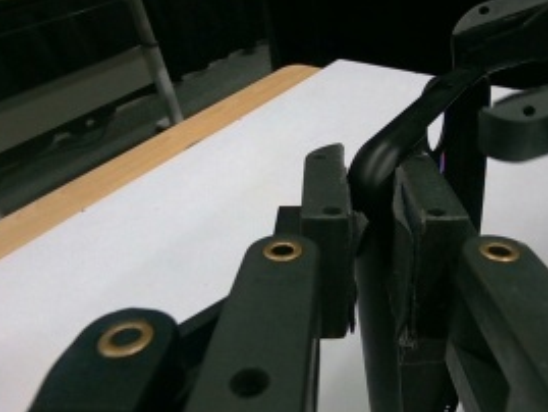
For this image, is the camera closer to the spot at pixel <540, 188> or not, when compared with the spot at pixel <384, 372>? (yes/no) no
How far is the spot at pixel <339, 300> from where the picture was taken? roughly 3.4 in
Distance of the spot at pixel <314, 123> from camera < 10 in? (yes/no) no
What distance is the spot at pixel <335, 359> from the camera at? roughly 10.2 in
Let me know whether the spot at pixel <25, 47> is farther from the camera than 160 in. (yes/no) no
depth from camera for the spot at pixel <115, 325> roughly 2.6 in
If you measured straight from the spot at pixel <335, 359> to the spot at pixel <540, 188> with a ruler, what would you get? roughly 9.1 in
